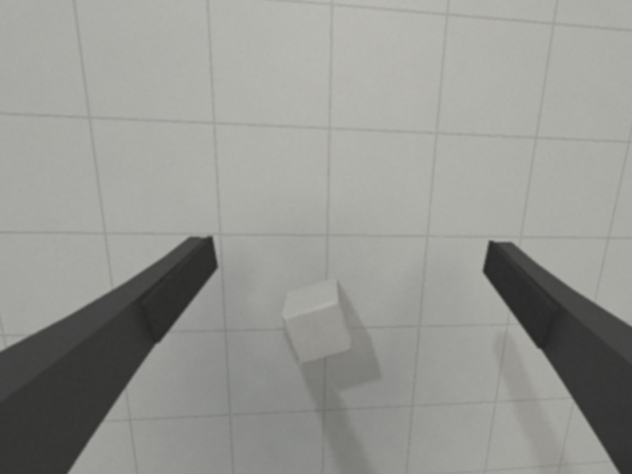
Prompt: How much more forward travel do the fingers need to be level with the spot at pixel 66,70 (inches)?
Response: 1.6 inches

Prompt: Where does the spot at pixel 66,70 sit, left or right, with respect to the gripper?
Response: left

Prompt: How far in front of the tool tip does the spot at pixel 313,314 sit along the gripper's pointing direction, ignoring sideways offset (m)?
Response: 0.006 meters

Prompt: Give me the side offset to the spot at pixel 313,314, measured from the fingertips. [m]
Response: 0.016 meters left

